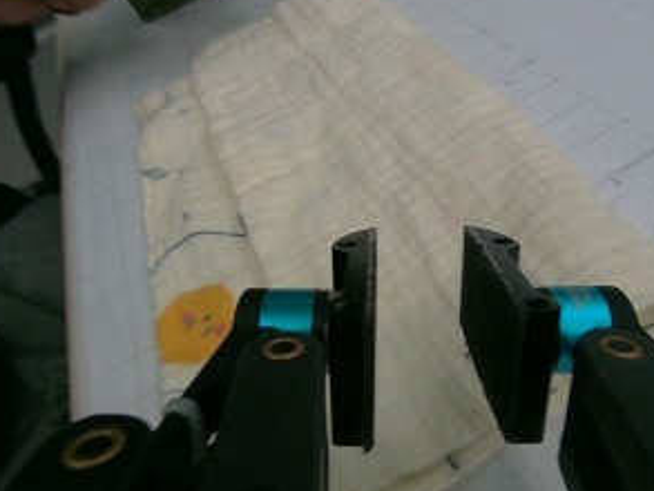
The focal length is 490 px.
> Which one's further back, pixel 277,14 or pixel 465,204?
pixel 277,14
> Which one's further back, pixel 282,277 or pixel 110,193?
pixel 110,193
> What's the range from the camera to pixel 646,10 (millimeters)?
218 mm
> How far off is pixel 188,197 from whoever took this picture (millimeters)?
247 mm
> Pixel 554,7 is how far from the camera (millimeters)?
242 mm
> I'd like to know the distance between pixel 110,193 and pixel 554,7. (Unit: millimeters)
255 mm
